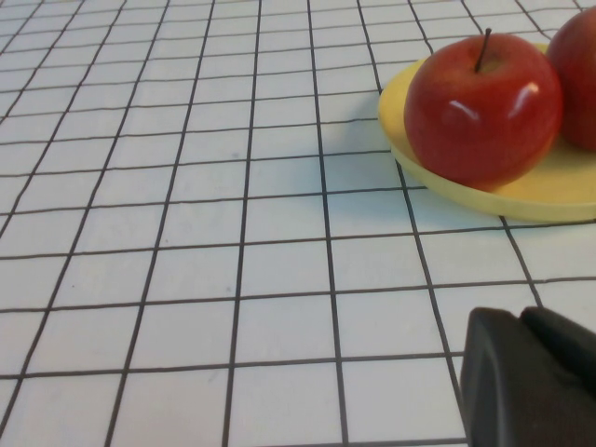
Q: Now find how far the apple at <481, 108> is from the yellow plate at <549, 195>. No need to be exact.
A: 8 centimeters
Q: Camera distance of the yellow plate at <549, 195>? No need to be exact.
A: 32 centimeters
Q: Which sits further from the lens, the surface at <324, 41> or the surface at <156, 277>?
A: the surface at <324, 41>
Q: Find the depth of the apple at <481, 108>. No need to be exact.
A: 28 centimeters
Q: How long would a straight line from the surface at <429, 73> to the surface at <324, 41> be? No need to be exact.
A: 22 centimeters
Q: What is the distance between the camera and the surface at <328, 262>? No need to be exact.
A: 30 centimeters
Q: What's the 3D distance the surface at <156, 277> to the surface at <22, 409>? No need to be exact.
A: 9 centimeters
